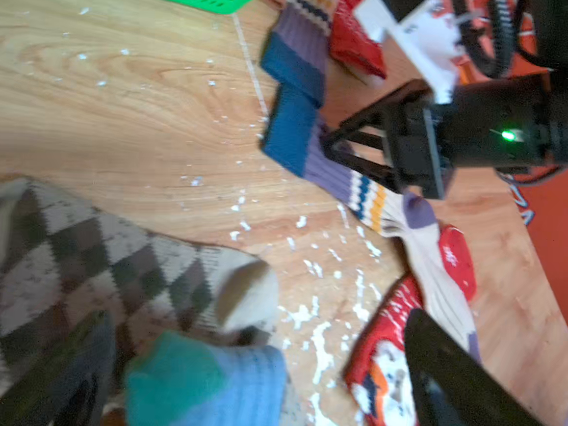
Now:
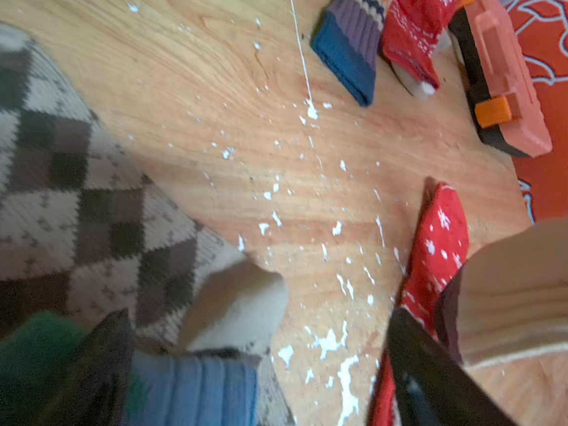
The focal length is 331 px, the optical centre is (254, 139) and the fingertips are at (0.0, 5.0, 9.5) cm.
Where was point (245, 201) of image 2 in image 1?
[216, 217]
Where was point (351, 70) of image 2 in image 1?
[301, 80]
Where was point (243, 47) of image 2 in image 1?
[199, 87]
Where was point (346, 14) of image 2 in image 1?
[292, 30]
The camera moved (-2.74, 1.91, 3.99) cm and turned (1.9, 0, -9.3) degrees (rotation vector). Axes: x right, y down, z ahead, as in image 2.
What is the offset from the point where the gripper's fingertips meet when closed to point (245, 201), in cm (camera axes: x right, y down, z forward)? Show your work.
In image 1: (216, 217)
Lens distortion: small
Corrected for the turn = (216, 217) rotated by (-1.9, 0, 9.3) degrees = (203, 221)
Shift in x = 203 - 245 = -42 px
Pixels from centre = 203 - 254 = -51 px
Depth = (focal length * move right - pixels from centre * move ahead) / shift = (331 * (-2.74) - (-51) * 3.99) / (-42) = (-906.94 - (-203.49)) / (-42) = -703.45 / (-42) = 16.7 cm
Right of the camera ≈ -0.4 cm
Down from the camera ≈ 2.9 cm
Offset = (right, down, depth) - fingertips = (-0.4, 2.9, 16.7) - (0.0, 5.0, 9.5) = (-0.4, -2.1, 7.2) cm
Between the fingers? no
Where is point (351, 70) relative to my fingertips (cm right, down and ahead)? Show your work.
In image 1: (301, 80)
Lens distortion: small
Corrected for the turn = (301, 80) rotated by (-1.9, 0, 9.3) degrees = (309, 100)
Shift in x = 309 - 351 = -42 px
Pixels from centre = 309 - 254 = 55 px
Depth = (focal length * move right - pixels from centre * move ahead) / shift = (331 * (-2.74) - 55 * 3.99) / (-42) = (-906.94 - 219.45) / (-42) = -1126.39 / (-42) = 26.8 cm
Right of the camera ≈ 7.9 cm
Down from the camera ≈ -5.3 cm
Offset = (right, down, depth) - fingertips = (7.9, -5.3, 26.8) - (0.0, 5.0, 9.5) = (7.9, -10.3, 17.3) cm
Between the fingers? no
